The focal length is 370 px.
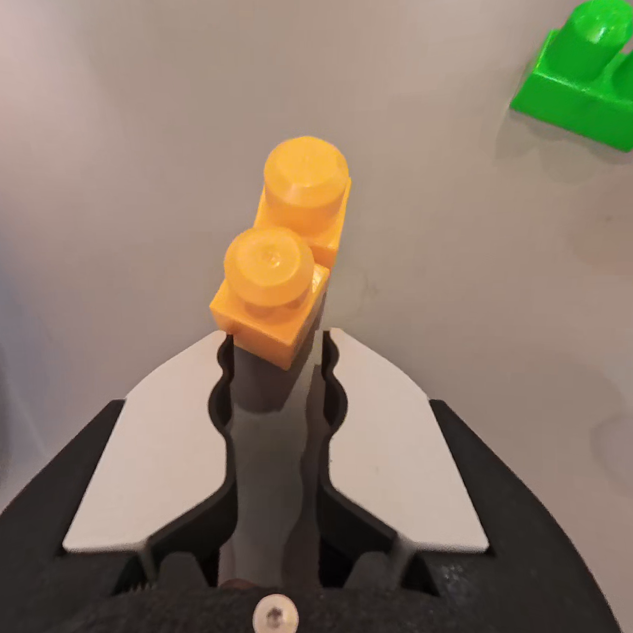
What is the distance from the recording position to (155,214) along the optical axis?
0.580 ft

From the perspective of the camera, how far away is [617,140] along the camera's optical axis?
214 millimetres

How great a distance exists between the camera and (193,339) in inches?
6.20

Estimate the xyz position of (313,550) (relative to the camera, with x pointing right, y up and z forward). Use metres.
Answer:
(-0.002, -0.090, 0.133)

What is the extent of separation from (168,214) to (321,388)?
110 millimetres

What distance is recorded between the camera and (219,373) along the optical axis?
0.098 metres

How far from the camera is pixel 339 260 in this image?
0.179m

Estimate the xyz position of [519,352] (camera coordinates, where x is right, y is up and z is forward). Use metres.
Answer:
(0.087, -0.018, 0.172)

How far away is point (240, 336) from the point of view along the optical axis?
135mm

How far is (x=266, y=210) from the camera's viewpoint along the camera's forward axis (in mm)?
133

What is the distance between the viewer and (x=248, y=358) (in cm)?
15.7

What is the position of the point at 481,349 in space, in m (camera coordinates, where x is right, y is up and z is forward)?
(0.071, -0.016, 0.170)

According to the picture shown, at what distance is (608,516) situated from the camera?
150 millimetres
